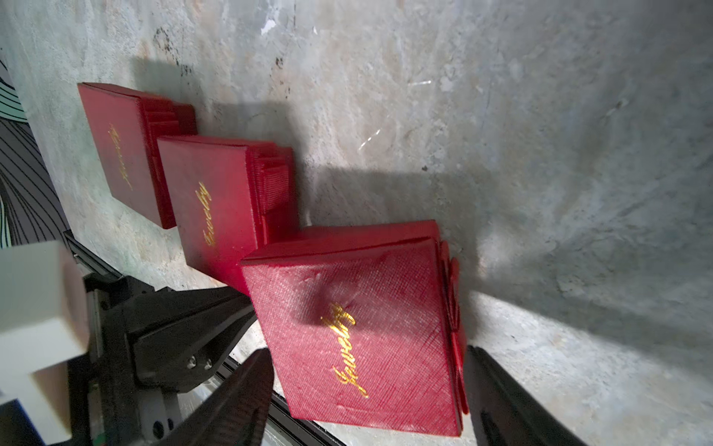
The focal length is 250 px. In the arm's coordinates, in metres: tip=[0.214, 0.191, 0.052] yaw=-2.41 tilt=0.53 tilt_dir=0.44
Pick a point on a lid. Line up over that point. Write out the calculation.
Lid: at (385, 348)
Where the gripper would land: (379, 341)
Gap right in the image ~ 0.002 m
Gap up in the image ~ -0.003 m
Image right, in the arm's axes = (cos(yaw), sin(yaw)) = (cos(-2.41), sin(-2.41)) = (-0.744, -0.668)
Image up, in the arm's axes = (-sin(yaw), cos(yaw)) = (0.668, -0.744)
Move = gap right * image right + gap up * image up = 0.002 * (-0.744, -0.668) + (-0.003) * (0.668, -0.744) = (-0.003, 0.001) m
Goal = tip + move = (0.214, 0.191) + (-0.003, 0.001) = (0.211, 0.192) m
Length of the move = sqrt((-0.003)**2 + 0.001**2) = 0.003 m
Lined up before the move (within 0.02 m)? 0.003 < 0.02, so yes
